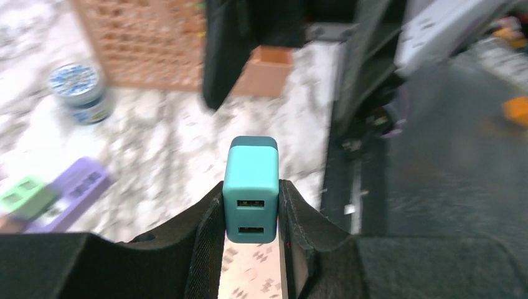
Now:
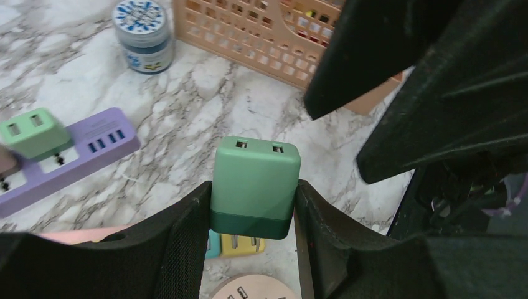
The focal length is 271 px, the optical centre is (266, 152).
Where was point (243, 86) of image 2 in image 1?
[178, 107]
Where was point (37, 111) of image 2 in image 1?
[27, 178]
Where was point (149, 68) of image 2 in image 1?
[96, 117]
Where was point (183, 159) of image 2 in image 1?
[152, 177]
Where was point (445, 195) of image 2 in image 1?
[351, 135]
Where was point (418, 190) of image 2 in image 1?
[335, 137]
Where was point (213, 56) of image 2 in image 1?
[145, 91]
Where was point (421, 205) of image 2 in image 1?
[339, 148]
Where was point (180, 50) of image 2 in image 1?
[115, 95]
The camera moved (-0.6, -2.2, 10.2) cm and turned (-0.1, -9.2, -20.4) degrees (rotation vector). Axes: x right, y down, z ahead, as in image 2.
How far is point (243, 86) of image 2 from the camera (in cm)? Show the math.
Same point in image 1: (178, 107)
Lens distortion: small
With the camera's turn undone = (178, 107) rotated by (0.1, 9.2, 20.4) degrees = (243, 89)
Shift in y = 89 − 86 = 3 px, too small to triangulate
Depth ≈ 39.9 cm
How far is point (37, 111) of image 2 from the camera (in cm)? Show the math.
Same point in image 1: (27, 178)
Lens distortion: small
With the camera's turn undone = (27, 178) rotated by (0.1, 9.2, 20.4) degrees = (100, 106)
Shift in x = 100 − 37 = 63 px
Pixels from centre = 100 − 266 = -166 px
Depth = (focal length × move right − pixels from centre × move ahead) ÷ shift = (271 × (-0.6) − (-166) × 10.2) ÷ 63 = (-162.6 − (-1693.2)) ÷ 63 = 1530.6 ÷ 63 = 24.3 cm
